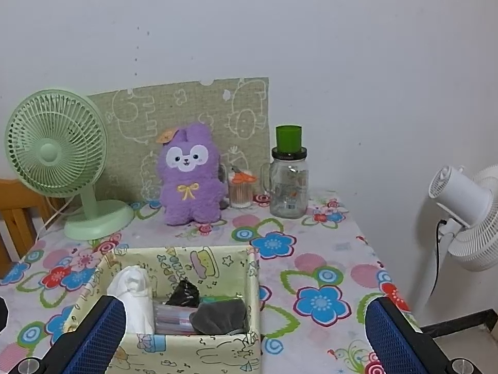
[request] Switching this landscape shot to portrait by rotating it 90 degrees to the right, is the purple plush bunny above or below the white floor fan at (488, 209)?
[reply] Above.
[request] For a viewer looking at a mirror reflection of this photo, which item sits on the left-hand side, the green desk fan at (56, 134) or the purple plush bunny?
[reply] The purple plush bunny.
[request] From the camera's spot, on which side of the white floor fan at (488, 209) should I tell someone to look for the green desk fan at (56, 134), right or left?
[reply] Left.
